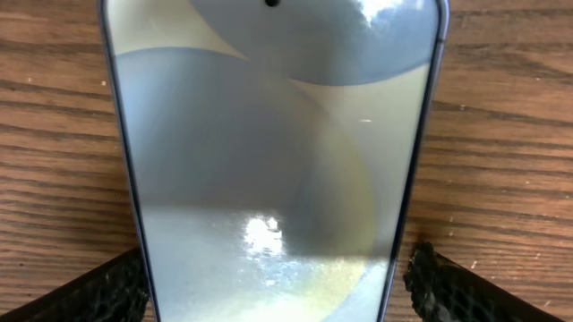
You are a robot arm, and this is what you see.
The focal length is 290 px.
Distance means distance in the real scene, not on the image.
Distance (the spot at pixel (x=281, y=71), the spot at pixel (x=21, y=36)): 6 centimeters
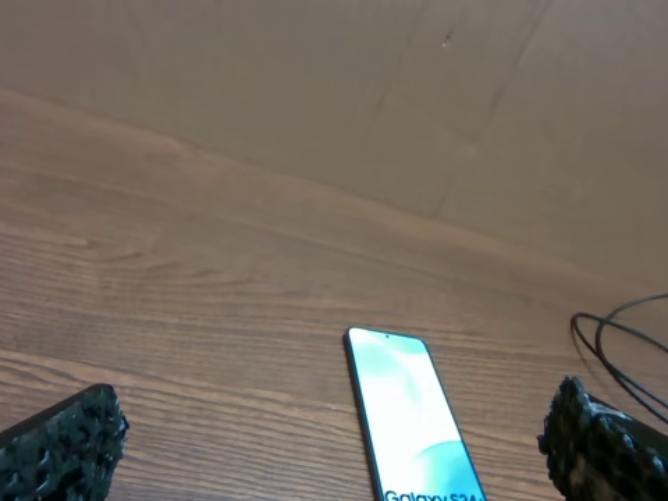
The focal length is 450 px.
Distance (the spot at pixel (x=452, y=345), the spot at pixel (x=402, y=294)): 7 centimeters
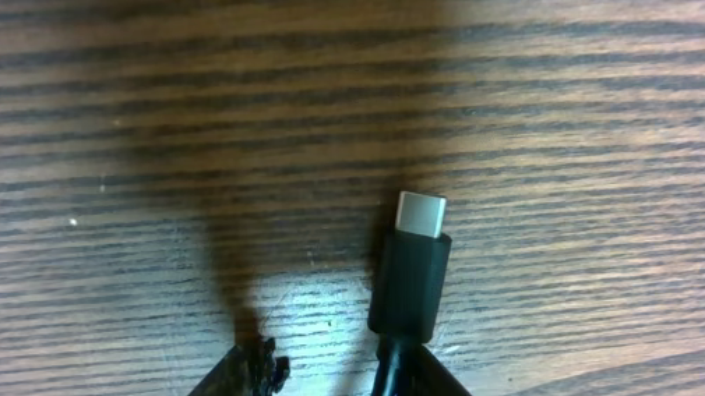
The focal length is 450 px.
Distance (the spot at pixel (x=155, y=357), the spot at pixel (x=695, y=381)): 13 centimeters
